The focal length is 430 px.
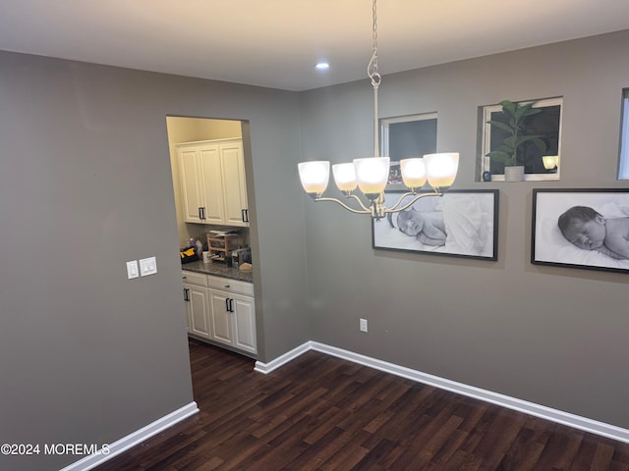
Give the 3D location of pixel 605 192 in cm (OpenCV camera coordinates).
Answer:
(179, -26, 264)

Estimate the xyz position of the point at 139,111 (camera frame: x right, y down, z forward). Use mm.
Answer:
(-1188, -842, 2910)

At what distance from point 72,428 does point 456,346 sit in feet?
9.13

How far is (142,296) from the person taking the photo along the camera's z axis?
119 inches

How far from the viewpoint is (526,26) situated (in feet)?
7.72

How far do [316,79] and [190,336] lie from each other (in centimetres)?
302

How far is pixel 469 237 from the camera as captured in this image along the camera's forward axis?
3225mm

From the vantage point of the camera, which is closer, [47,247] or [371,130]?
[47,247]

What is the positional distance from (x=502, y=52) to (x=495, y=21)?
0.75 m

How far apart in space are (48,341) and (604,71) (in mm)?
3708

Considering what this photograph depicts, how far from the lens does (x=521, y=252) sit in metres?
3.02

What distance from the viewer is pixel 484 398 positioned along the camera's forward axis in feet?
11.0

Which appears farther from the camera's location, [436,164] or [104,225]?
[104,225]

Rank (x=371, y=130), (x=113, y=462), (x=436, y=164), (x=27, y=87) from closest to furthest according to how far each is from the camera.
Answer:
1. (x=436, y=164)
2. (x=27, y=87)
3. (x=113, y=462)
4. (x=371, y=130)

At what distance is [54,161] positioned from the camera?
8.35ft

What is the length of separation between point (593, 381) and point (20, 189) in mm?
3755

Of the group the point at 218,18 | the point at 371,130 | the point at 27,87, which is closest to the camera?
the point at 218,18

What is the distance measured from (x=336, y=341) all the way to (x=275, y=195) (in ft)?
5.10

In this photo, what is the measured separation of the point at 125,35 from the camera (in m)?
2.19

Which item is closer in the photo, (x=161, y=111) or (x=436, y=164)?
(x=436, y=164)

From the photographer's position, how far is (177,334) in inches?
128

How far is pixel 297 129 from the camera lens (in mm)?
4059

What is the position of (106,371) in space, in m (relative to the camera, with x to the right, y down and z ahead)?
(-1.38, 0.90, 2.85)
